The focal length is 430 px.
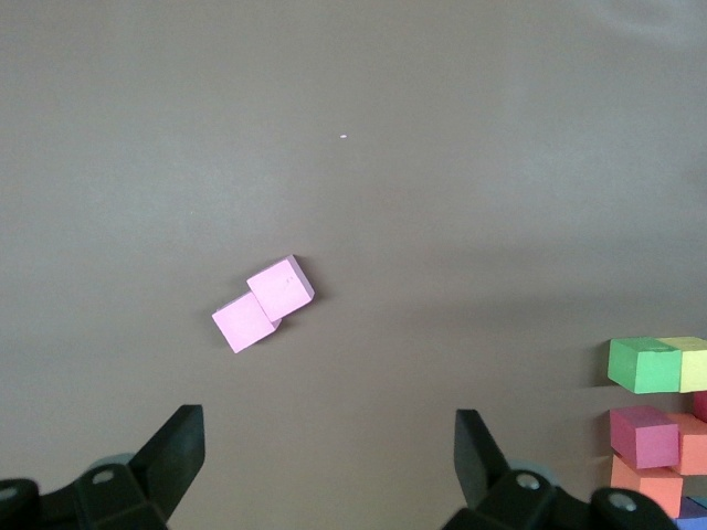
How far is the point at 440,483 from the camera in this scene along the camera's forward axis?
648 millimetres

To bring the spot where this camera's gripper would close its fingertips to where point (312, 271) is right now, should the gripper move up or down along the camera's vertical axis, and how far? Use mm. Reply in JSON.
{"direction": "up", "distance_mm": 60}

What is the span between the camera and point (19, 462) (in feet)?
2.068

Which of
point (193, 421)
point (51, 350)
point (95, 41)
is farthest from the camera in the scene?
point (51, 350)

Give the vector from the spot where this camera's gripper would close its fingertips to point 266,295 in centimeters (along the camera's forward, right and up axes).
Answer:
(38.4, -10.5, 2.9)

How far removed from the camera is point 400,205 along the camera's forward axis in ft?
1.958

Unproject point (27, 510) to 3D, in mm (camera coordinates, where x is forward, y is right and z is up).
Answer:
(95, -74, -54)

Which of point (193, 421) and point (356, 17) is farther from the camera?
point (356, 17)

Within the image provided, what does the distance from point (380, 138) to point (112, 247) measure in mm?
404

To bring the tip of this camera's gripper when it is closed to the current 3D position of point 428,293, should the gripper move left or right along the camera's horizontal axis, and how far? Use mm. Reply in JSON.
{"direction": "right", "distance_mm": 112}

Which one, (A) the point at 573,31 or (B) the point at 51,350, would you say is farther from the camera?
(B) the point at 51,350

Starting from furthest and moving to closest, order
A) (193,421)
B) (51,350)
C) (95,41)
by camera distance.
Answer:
(51,350)
(95,41)
(193,421)

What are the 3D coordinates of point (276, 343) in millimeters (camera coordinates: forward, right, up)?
(617, -116, -107)

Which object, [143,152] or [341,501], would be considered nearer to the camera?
[143,152]

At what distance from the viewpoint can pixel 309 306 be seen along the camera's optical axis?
611mm

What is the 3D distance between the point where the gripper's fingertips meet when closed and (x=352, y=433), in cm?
50.4

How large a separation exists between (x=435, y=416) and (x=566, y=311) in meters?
0.245

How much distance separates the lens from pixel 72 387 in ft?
2.031

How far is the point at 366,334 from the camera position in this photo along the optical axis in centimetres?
61.7

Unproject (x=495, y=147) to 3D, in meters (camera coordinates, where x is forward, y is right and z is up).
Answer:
(0.590, 0.191, 0.169)

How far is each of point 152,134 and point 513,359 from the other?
600 mm

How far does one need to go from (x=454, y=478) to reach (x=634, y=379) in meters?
0.293

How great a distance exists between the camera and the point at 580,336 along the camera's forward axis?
0.626 metres

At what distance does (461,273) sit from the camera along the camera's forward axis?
1.999ft

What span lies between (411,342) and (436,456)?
0.182 m

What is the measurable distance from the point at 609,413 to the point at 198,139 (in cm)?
71.9

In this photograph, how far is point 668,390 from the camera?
0.575 m
